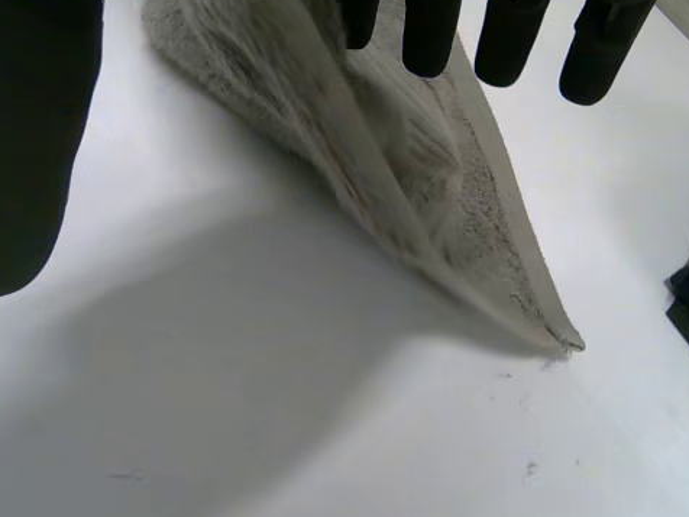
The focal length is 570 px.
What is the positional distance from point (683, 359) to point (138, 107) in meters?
0.273

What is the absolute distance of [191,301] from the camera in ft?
0.580

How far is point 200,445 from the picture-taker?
0.157m

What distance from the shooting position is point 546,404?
22.1 cm

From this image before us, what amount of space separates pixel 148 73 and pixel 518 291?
170 millimetres

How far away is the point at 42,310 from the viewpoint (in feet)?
0.514

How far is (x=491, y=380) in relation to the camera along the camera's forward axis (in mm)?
214

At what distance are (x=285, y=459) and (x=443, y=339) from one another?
0.078m

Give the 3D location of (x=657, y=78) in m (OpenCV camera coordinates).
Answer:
(0.270, -0.155, 0.493)

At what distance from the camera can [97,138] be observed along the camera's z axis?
193 millimetres

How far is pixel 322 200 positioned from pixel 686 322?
0.200m

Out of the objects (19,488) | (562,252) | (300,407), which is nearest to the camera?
(19,488)

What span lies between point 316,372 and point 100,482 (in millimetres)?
69

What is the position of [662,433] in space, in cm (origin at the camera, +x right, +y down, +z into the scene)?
(13.4, 7.4, 24.2)

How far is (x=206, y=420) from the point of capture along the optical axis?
0.527ft

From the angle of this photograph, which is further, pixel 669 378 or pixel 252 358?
pixel 669 378

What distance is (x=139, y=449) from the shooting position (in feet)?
0.491

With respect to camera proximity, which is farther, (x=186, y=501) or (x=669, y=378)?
(x=669, y=378)

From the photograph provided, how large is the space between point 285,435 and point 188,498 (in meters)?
0.033

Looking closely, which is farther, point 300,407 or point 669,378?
point 669,378

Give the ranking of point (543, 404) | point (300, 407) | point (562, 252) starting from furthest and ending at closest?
point (562, 252) > point (543, 404) > point (300, 407)

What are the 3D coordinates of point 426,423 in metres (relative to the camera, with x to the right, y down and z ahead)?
(0.027, 0.055, 0.191)

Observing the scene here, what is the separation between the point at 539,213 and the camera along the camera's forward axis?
0.288 metres
